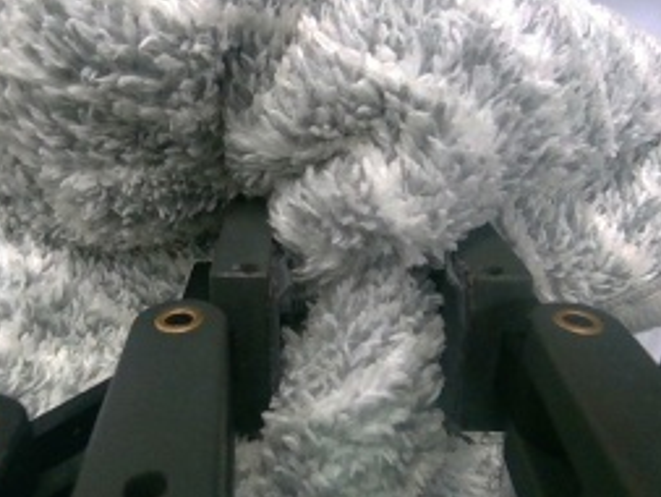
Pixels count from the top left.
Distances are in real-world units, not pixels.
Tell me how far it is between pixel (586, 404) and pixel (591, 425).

approx 3 millimeters

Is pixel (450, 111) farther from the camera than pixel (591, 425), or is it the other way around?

Pixel (450, 111), I'd say.

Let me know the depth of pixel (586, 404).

65 millimeters from the camera.

